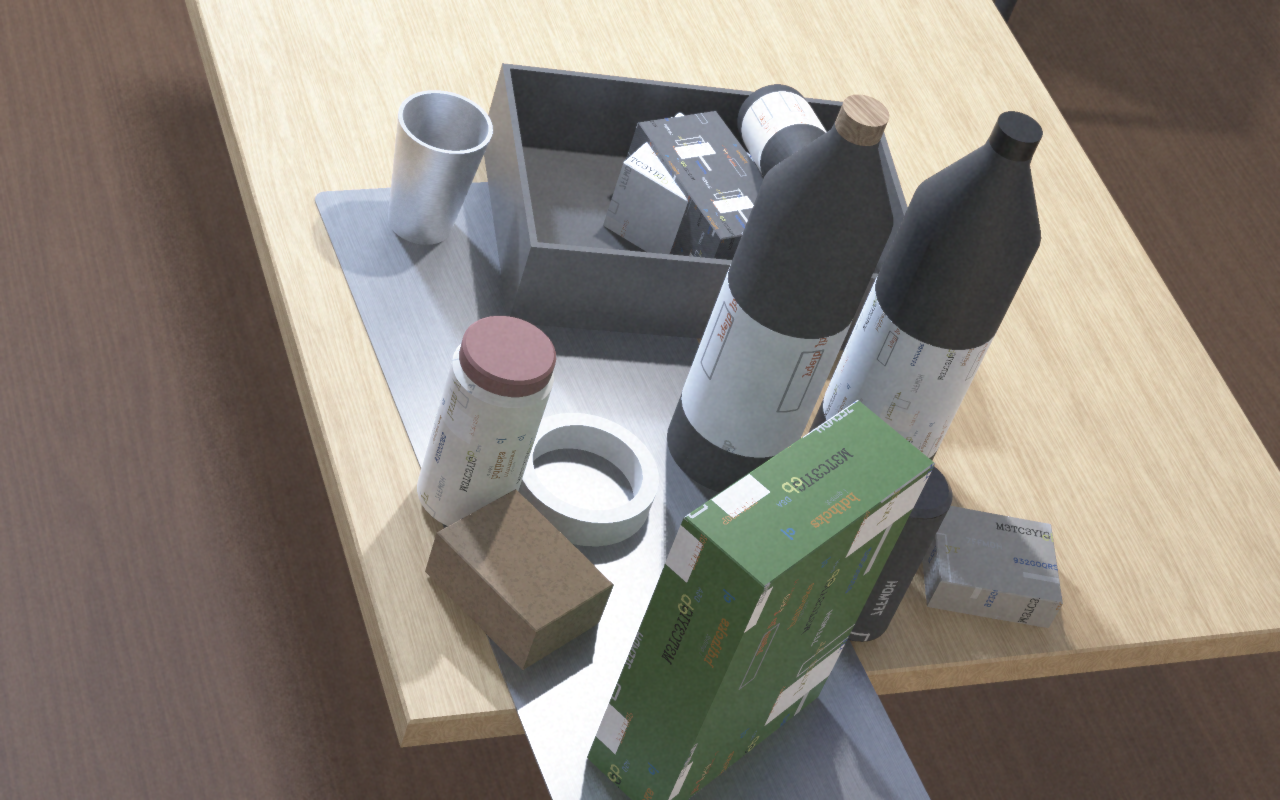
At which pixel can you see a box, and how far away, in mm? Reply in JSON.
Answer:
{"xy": [993, 568], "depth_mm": 1661}

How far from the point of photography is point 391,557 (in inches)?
61.83

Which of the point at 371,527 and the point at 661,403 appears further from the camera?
the point at 661,403

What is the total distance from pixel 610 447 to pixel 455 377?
0.602 feet

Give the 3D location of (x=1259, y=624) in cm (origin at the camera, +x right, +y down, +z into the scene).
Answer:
(43.8, 15.9, 173.0)

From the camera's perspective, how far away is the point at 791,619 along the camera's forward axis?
140.3cm

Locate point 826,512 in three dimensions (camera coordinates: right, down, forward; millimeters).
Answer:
(104, 63, 1369)

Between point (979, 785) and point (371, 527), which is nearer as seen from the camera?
point (371, 527)

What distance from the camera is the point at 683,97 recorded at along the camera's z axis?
1.871m

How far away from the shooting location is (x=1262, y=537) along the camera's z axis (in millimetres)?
1794

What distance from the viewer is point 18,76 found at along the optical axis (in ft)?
10.280

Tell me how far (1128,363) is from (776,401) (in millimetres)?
399

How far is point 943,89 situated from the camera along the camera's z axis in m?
2.084

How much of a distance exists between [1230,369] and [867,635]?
6.125ft

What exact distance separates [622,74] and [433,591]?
23.07 inches

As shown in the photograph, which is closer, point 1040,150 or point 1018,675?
point 1018,675

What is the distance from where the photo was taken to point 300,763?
8.254 ft

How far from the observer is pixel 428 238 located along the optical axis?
177.6 cm
